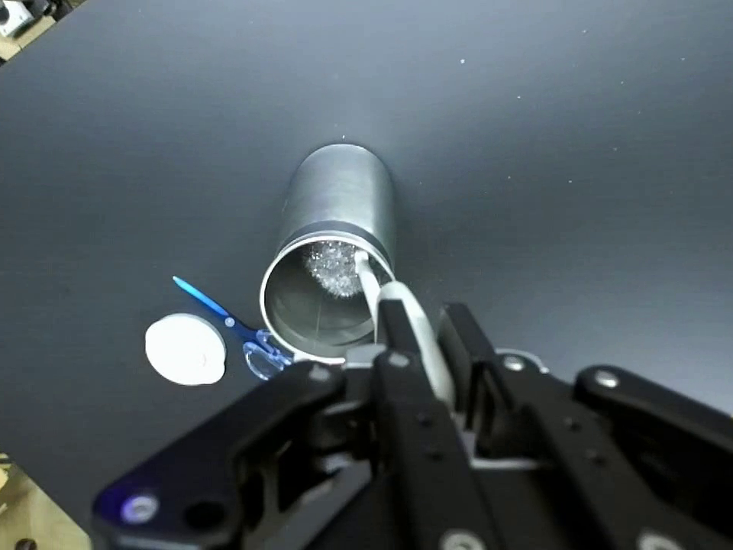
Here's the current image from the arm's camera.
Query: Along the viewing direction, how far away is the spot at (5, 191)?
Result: 54 cm
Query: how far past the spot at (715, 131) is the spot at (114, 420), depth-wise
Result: 14 cm
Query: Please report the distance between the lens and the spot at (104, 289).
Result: 59 cm
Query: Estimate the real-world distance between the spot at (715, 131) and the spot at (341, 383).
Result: 54 cm
